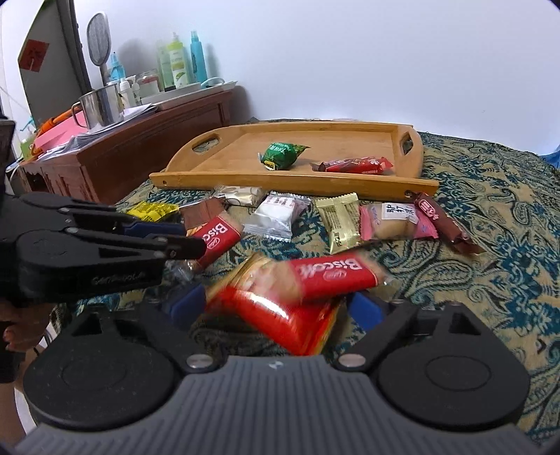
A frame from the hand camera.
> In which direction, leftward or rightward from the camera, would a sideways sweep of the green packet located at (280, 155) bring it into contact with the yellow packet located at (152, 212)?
Leftward
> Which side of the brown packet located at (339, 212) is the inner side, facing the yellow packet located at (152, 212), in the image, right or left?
Left
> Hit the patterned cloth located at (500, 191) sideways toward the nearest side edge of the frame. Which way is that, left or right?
Right
